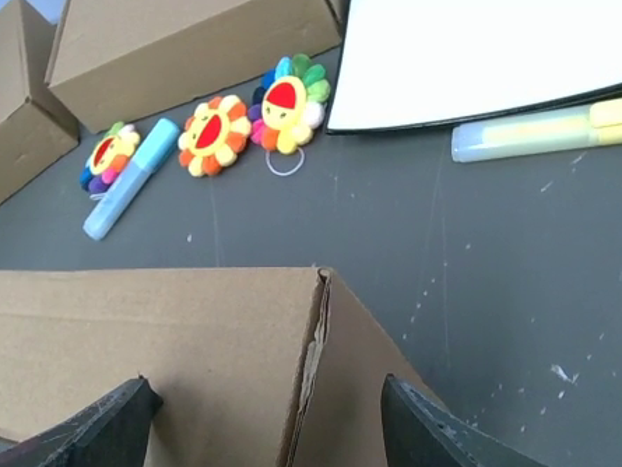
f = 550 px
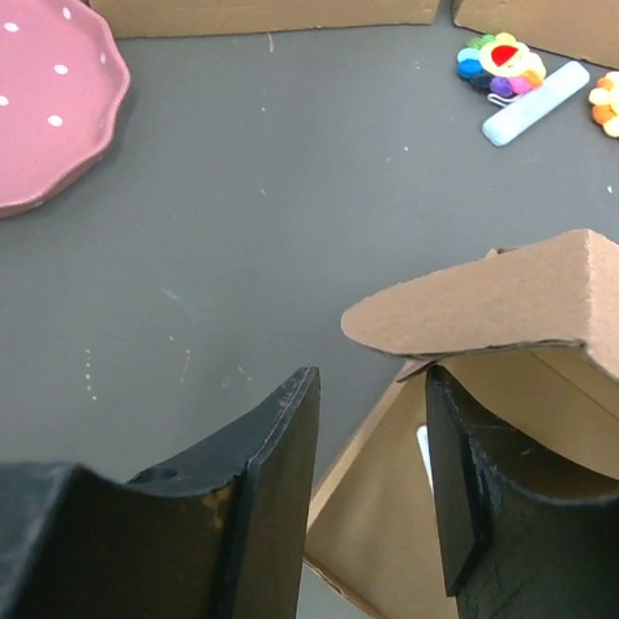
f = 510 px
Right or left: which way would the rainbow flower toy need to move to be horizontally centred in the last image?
left

